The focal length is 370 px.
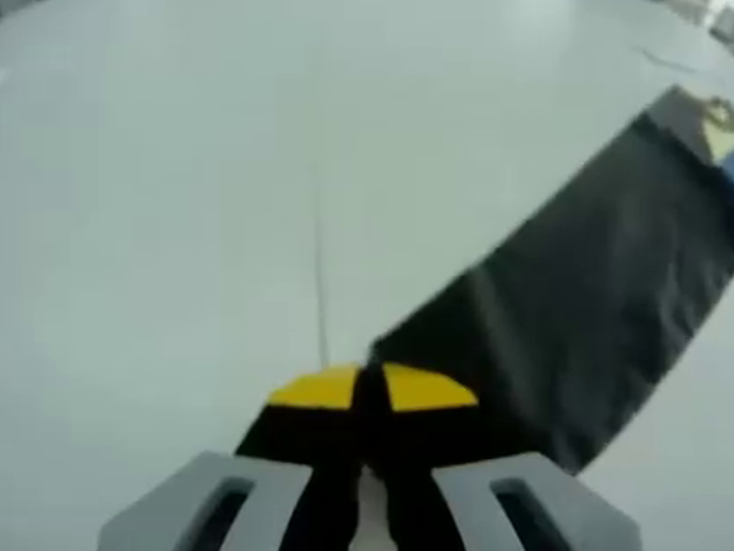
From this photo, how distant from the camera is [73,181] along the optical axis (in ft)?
0.544

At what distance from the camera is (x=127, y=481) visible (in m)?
0.097

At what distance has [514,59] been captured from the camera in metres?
0.263

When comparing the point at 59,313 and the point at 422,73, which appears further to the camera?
the point at 422,73

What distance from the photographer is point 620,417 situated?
0.380ft

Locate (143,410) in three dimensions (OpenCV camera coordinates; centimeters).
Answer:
(-7.9, 5.2, 11.2)

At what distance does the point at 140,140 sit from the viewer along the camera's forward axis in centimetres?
18.5

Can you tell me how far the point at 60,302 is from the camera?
12.8 cm

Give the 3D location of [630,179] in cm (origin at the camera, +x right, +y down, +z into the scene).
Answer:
(16.7, -5.3, 18.8)

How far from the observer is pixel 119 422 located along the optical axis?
108 mm

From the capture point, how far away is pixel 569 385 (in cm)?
12.3

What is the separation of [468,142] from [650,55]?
0.422m

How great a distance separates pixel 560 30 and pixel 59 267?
50.6 cm

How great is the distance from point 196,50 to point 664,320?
37.1 centimetres

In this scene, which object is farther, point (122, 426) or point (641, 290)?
point (641, 290)

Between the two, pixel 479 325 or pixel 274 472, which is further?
pixel 479 325

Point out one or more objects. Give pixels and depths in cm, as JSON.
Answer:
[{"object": "sleeve", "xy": [583, 299], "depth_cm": 14.4}]

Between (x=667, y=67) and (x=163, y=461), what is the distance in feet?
2.039
